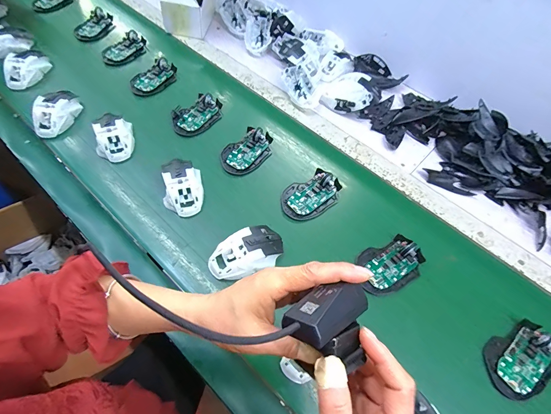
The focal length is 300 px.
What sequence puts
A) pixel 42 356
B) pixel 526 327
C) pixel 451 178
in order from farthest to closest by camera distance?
pixel 451 178 → pixel 526 327 → pixel 42 356

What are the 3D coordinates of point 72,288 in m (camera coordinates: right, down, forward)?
(-0.202, 0.081, 0.285)

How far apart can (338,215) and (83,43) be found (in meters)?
0.73

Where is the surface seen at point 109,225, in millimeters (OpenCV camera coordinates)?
(-271, 31, 474)

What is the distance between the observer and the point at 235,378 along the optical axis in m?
0.39

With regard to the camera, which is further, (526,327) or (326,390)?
(526,327)

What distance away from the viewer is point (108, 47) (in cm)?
70.7

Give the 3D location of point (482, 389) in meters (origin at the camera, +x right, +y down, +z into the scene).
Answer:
(0.270, 0.239, 0.402)

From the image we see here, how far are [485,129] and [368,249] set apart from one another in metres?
0.38

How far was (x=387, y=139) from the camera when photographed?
25.36 inches

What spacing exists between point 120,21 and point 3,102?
0.34 metres

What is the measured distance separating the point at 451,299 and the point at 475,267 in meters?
0.08

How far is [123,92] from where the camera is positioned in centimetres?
63.5

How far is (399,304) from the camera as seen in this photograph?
1.472 feet

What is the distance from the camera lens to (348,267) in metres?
0.23

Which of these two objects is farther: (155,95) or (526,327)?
(155,95)

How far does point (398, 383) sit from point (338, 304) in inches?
2.50

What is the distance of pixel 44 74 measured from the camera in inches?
24.95

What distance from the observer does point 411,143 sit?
65.0 centimetres

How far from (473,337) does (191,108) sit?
0.62m

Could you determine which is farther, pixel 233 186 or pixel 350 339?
pixel 233 186

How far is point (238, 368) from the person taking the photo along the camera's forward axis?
15.25 inches

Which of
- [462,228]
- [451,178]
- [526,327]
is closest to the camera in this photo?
[526,327]
